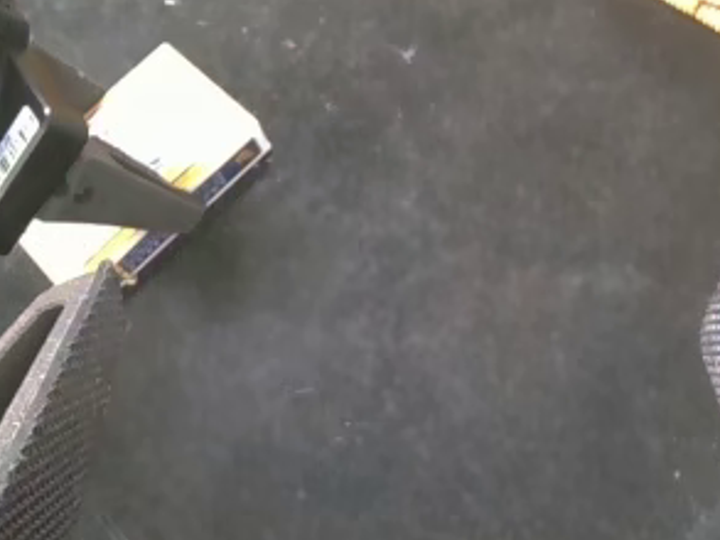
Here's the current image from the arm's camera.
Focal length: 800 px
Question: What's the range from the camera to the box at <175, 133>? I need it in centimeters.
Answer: ~30.8 centimeters

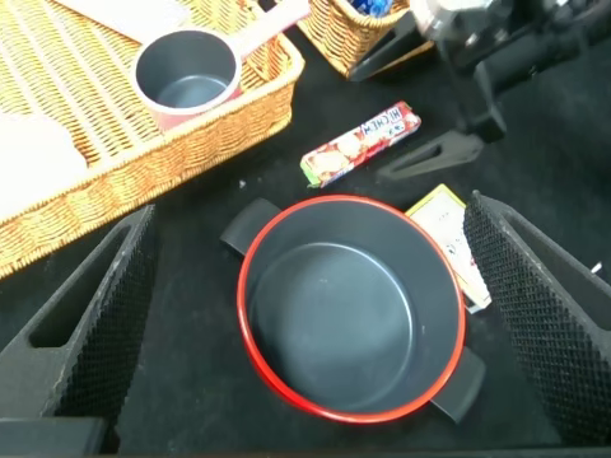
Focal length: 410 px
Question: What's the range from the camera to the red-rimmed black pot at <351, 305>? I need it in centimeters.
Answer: ~32.6 centimeters

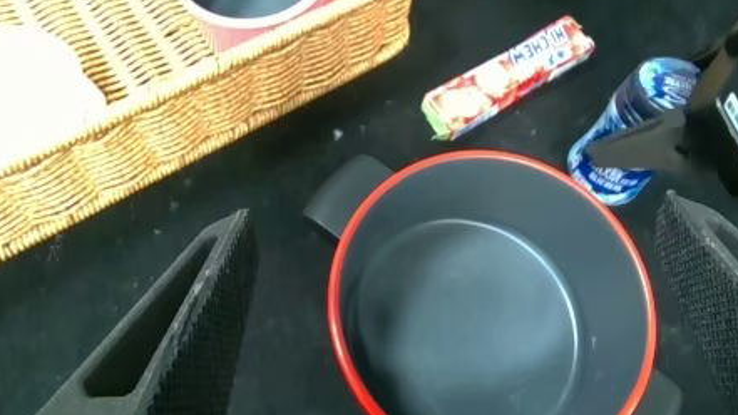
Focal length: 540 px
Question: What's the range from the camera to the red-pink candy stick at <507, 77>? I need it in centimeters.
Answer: ~33.8 centimeters

